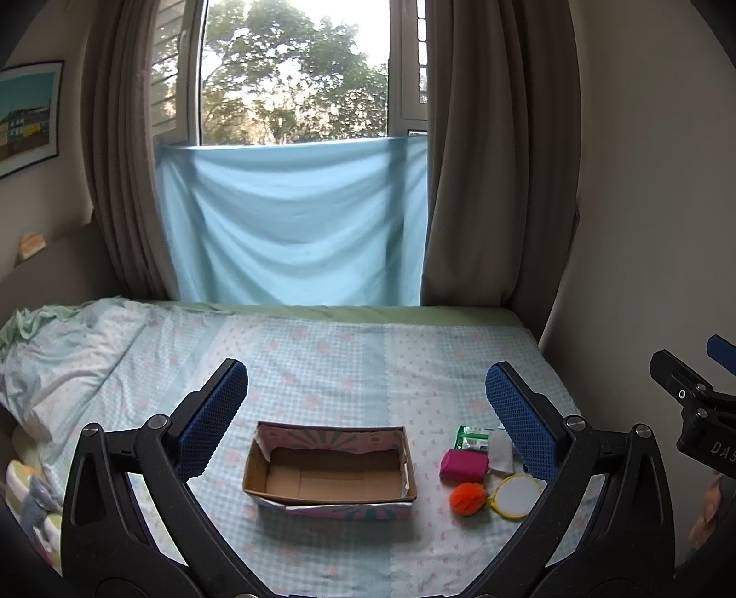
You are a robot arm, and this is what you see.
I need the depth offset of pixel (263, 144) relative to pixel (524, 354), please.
Pixel (263, 144) is 23.4 centimetres farther back.
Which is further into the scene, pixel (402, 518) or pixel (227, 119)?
Pixel (227, 119), it's more distant.
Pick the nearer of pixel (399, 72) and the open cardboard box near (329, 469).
The open cardboard box near (329, 469) sits closer.
